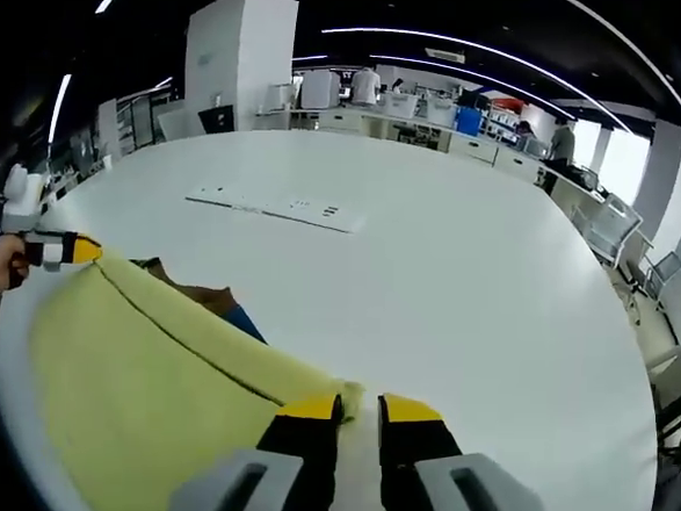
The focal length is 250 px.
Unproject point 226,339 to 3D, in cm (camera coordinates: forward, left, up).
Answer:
(13.8, 7.4, -5.2)

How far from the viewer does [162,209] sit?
1.035 ft

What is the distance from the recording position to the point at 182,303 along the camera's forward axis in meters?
0.155

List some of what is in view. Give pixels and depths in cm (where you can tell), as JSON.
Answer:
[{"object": "white round table", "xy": [461, 285], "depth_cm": 20.2}, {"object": "flat white strip", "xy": [277, 206], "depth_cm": 30.6}, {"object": "white pillar", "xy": [238, 58]}, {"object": "table stand desks", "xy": [472, 148], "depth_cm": 163.2}]

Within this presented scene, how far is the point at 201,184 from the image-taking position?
392 millimetres

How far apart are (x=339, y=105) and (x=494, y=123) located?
4.229 meters

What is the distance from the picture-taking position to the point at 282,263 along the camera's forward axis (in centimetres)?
21.6

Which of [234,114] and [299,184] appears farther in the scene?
[234,114]

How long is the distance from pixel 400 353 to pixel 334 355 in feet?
0.143

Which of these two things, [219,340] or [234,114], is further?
[234,114]

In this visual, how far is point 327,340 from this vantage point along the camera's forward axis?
153 millimetres

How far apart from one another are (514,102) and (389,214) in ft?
20.922

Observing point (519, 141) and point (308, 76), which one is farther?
point (519, 141)

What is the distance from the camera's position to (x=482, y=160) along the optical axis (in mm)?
1653

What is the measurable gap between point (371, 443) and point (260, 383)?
6.9 centimetres

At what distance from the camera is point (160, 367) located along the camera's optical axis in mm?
115

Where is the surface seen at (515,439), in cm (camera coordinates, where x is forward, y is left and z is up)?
(8.9, -10.9, -11.2)

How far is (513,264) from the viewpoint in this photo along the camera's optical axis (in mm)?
236
